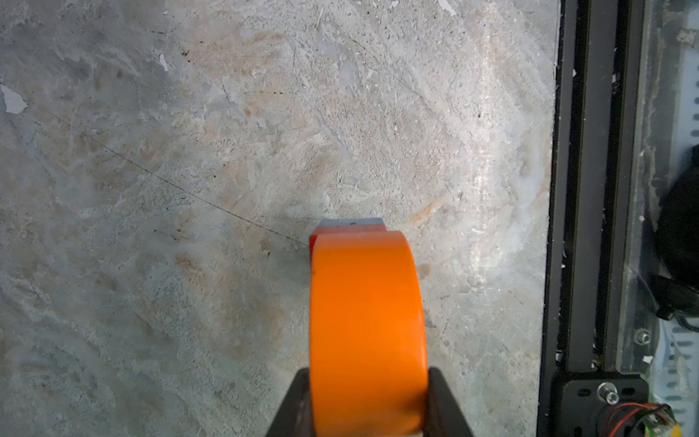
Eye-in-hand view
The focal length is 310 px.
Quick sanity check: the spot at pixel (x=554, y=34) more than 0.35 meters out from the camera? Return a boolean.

False

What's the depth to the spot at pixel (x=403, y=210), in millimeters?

I'd say 234 millimeters.

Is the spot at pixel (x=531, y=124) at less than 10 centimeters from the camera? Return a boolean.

False

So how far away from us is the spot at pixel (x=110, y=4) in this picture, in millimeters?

Roughly 224 millimeters.

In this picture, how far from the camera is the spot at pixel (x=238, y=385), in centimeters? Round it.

Maybe 26 centimeters.

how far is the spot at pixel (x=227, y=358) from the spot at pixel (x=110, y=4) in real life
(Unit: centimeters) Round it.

Approximately 26 centimeters.

